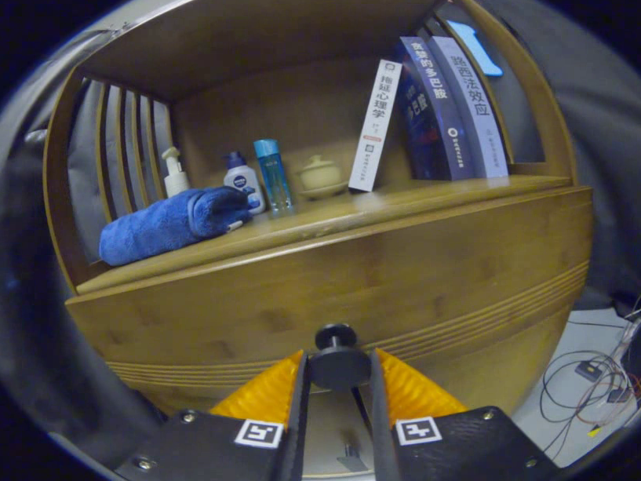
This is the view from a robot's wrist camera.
| distance to the blue towel near column 171, row 224 minus distance to the tabletop near column 382, row 205 | 3.7 cm |
| camera distance the spot at column 180, row 245 minus the drawer near column 336, row 280 | 6.4 cm |
| the spot at column 490, row 307 distance to camera | 17.2 cm |
| the spot at column 332, row 332 depth (from camera) | 17.1 cm |
